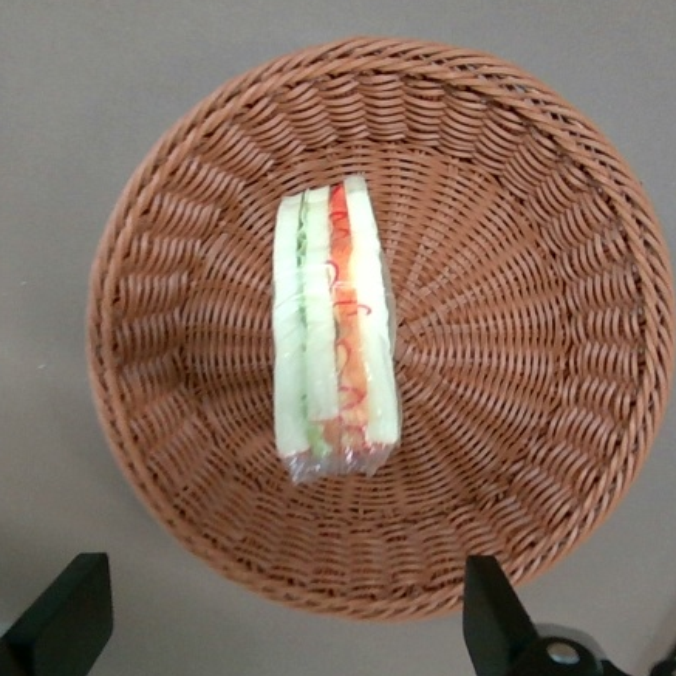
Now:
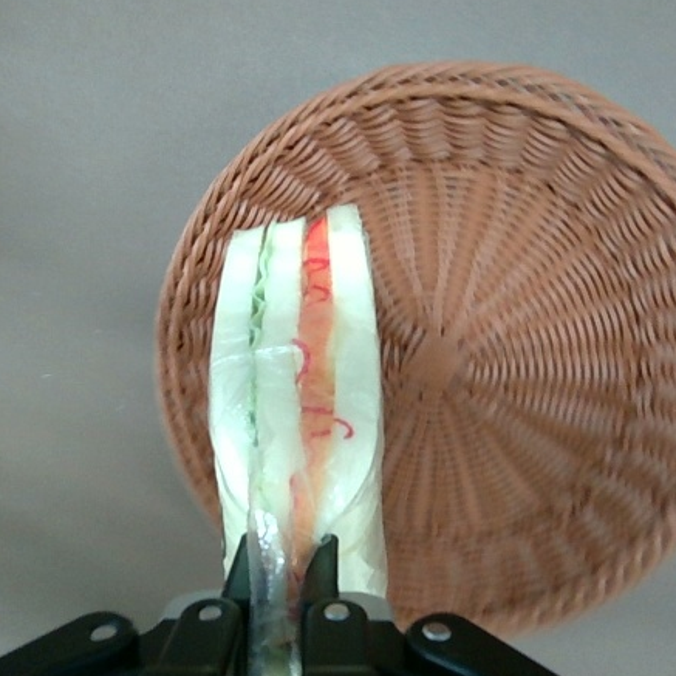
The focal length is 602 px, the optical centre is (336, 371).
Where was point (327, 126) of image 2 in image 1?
[289, 89]
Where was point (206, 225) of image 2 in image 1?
[155, 175]
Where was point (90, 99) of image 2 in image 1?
[37, 35]
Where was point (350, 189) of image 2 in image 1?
[305, 160]
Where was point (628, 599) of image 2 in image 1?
[540, 590]
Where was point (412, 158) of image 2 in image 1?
[369, 137]
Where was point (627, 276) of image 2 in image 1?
[563, 273]
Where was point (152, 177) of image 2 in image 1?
[98, 125]
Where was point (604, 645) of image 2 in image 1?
hidden
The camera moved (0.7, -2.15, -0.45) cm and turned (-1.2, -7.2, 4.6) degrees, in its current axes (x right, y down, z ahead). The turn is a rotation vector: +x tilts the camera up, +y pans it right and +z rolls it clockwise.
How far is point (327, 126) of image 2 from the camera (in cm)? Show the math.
Same point in image 1: (289, 89)
Lens distortion: small
Without the rotation = (289, 89) rotated by (1.2, 7.2, -4.6) degrees = (341, 76)
Disparity in y = 76 - 126 = -50 px
Pixels from centre = 76 - 371 = -295 px
Depth = (focal length × move down - pixels from centre × move ahead) / disparity = (602 × (-2.15) - (-295) × (-0.45)) / (-50) = (-1294.3 - 132.75) / (-50) = -1427.05 / (-50) = 28.5 cm
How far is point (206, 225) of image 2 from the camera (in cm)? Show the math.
Same point in image 1: (155, 175)
Lens distortion: small
Without the rotation = (155, 175) rotated by (1.2, 7.2, -4.6) degrees = (219, 179)
Disparity in y = 179 - 225 = -46 px
Pixels from centre = 179 - 371 = -192 px
Depth = (focal length × move down - pixels from centre × move ahead) / disparity = (602 × (-2.15) - (-192) × (-0.45)) / (-46) = (-1294.3 - 86.4) / (-46) = -1380.7 / (-46) = 30.0 cm
